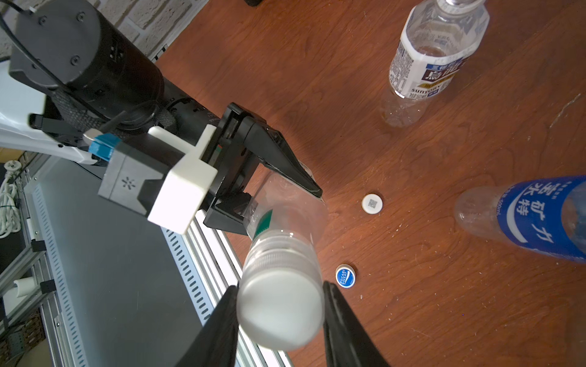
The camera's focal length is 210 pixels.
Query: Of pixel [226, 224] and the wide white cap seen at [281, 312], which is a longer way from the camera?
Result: pixel [226, 224]
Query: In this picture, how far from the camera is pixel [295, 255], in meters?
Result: 0.090
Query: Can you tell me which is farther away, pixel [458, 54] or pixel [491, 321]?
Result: pixel [491, 321]
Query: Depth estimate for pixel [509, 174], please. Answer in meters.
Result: 0.287
